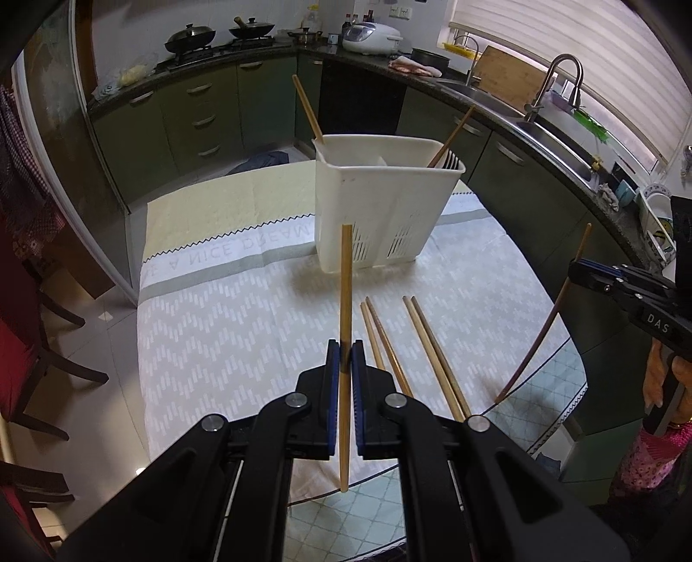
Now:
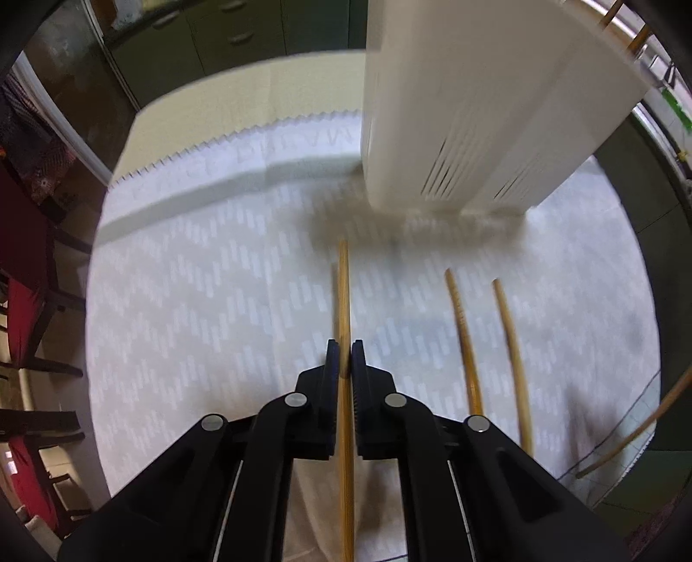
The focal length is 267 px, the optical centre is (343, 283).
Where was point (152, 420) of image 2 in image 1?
[204, 400]
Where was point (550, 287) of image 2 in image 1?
[436, 298]
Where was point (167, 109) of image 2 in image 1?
[179, 204]
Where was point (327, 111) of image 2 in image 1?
[293, 214]
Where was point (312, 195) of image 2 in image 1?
[291, 267]
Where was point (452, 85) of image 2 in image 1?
[350, 214]
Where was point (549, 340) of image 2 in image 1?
[439, 327]
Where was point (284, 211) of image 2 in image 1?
[277, 276]
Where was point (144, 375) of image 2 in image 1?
[198, 373]
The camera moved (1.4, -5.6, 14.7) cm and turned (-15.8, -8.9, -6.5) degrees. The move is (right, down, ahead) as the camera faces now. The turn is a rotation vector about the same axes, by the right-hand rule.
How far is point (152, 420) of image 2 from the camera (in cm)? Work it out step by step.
Match in image 1: (204, 400)
Lens distortion: too large to triangulate
Depth ≈ 12.7 cm
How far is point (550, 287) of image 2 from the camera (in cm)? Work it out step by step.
Match in image 1: (436, 298)
Lens distortion: too large to triangulate
Depth ≈ 15.8 cm
